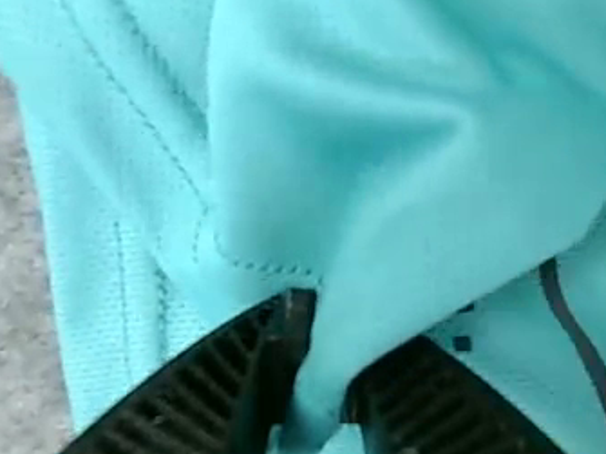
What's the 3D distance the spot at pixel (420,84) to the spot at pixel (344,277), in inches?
Estimated: 1.2 in.
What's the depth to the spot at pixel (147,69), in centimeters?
Maybe 12.0 cm.
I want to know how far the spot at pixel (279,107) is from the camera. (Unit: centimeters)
11.7 cm from the camera.
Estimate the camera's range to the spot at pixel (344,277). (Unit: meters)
Roughly 0.121 m from the viewpoint.
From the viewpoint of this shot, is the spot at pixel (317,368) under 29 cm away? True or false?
true
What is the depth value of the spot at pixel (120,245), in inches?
5.1 in from the camera.
